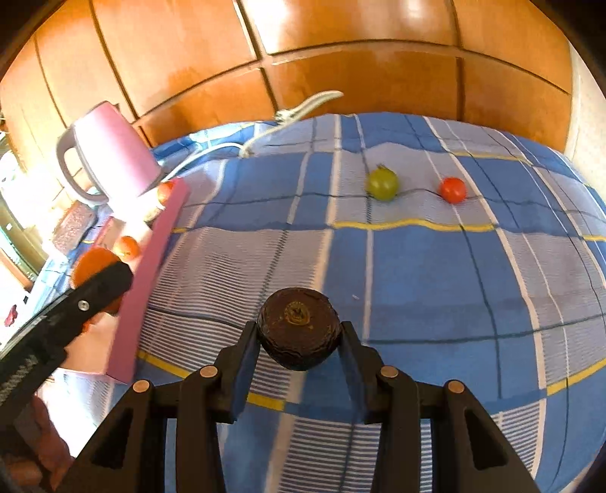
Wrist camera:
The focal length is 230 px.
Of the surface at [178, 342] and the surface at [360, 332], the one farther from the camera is the surface at [178, 342].
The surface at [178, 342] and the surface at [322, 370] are 11.6 cm apart.
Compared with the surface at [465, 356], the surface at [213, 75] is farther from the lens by 23.9 cm.
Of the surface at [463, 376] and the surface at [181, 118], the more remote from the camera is the surface at [181, 118].
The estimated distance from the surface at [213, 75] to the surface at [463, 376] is 59.4 cm.
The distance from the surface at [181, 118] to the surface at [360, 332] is 58.8 cm.
